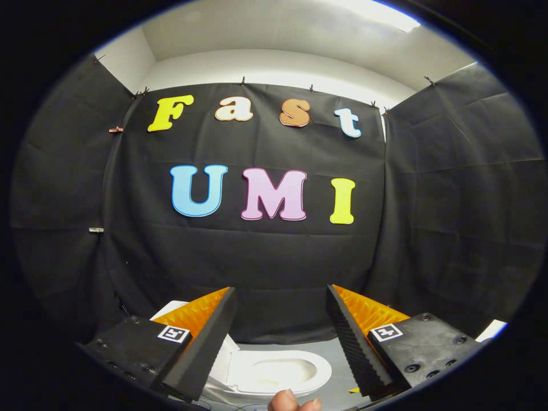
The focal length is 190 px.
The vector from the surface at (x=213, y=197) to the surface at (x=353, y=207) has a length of 82.2 cm.
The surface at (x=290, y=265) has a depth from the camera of 98.3 cm.
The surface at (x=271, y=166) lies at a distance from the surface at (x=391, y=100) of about 144.3 cm.
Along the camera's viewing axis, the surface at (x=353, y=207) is 108.6 cm out.
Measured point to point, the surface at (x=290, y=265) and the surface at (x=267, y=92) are 125.8 cm apart.
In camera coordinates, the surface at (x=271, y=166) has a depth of 102.2 cm.
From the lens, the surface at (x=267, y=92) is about 104.1 cm away.
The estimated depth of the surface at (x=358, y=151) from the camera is 112.1 cm.
